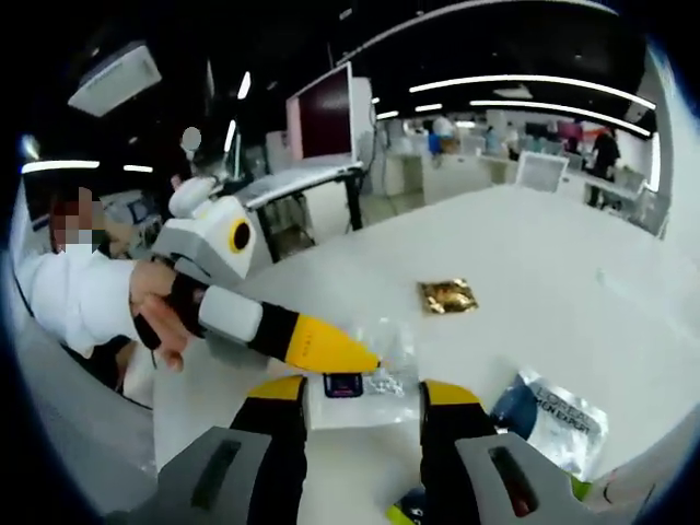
(1) Is it the case that the gold foil packet near 447,295 is closer to the camera than pixel 444,166?
Solution: yes
(2) Compared with pixel 306,325, is the monitor near 323,115 farther from the camera?
Solution: yes
(3) Please compute the straight-line distance between the monitor near 323,115 and the gold foil packet near 447,295.
Solution: My estimate is 50.2 cm.
